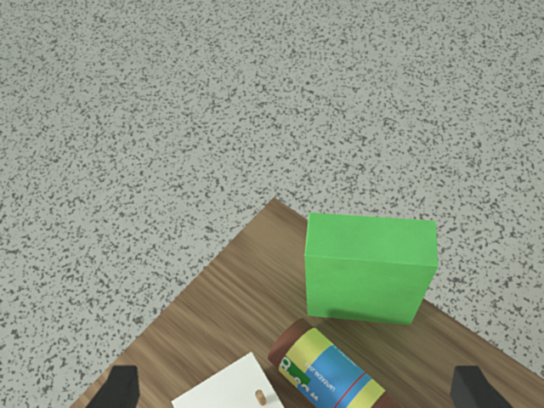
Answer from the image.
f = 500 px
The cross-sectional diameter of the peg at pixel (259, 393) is 0.3 inches.
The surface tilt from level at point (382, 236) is 0°.
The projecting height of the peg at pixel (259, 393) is 1.3 inches.
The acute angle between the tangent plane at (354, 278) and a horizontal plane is 90°.
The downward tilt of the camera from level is 58°.
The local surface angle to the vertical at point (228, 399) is 90°.
